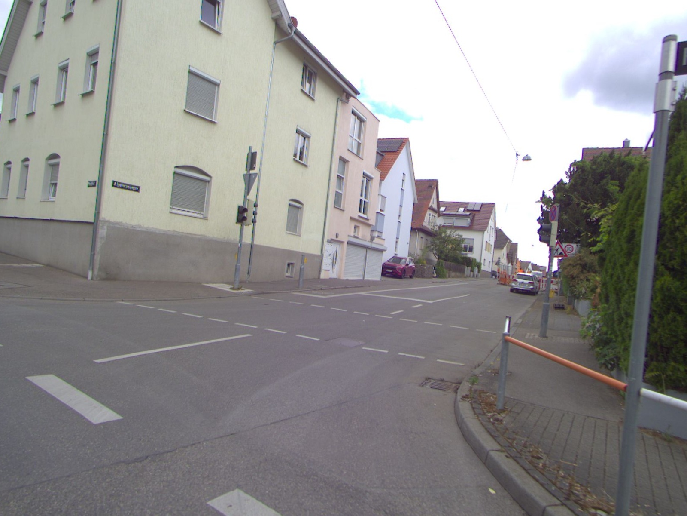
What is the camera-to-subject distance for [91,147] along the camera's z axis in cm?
1313

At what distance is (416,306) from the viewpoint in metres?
14.7

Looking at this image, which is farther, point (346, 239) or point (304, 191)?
point (346, 239)

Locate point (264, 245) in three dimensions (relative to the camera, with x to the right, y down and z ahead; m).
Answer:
(-3.18, -0.48, 17.25)

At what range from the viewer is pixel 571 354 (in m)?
8.27

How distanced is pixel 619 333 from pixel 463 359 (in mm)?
2594

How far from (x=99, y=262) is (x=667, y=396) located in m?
13.1

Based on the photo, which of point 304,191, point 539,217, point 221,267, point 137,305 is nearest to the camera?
point 137,305

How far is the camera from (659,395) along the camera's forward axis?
4140 mm

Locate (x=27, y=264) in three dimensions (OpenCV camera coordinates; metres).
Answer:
(-10.69, 0.23, 14.80)

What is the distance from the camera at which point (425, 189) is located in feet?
172

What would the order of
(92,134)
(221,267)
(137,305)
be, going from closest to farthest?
(137,305)
(92,134)
(221,267)

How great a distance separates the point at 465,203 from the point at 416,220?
2634cm

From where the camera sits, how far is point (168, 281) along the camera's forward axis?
13917 mm

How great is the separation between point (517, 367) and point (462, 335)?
285cm

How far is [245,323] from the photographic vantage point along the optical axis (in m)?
9.13

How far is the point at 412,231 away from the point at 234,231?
1395 inches

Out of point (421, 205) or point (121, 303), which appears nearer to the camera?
point (121, 303)

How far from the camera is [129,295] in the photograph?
1106 cm

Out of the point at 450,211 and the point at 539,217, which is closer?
the point at 539,217

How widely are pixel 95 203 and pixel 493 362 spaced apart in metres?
11.6

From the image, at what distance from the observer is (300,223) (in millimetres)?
19629

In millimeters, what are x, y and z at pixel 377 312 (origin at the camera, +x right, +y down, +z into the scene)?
(1004, 1571, 12497)
